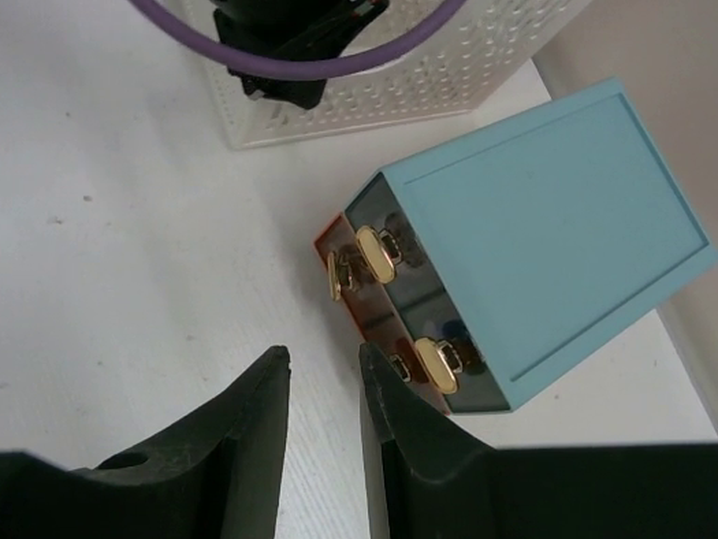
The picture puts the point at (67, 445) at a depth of 34.8 centimetres.
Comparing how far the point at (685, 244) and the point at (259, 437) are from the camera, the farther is the point at (685, 244).
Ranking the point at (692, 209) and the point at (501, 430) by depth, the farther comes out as the point at (501, 430).
